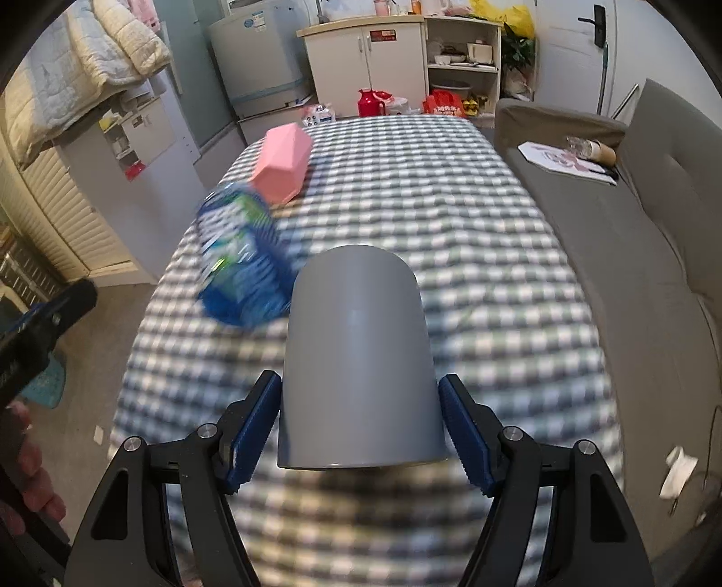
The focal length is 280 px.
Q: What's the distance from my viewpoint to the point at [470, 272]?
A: Estimated at 19.1cm.
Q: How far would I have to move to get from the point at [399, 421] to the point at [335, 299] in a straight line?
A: Around 5.4cm.
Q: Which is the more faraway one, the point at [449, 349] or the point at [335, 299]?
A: the point at [449, 349]
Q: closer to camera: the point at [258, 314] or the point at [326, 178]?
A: The nearer one is the point at [258, 314].
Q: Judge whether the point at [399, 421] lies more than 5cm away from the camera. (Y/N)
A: Y
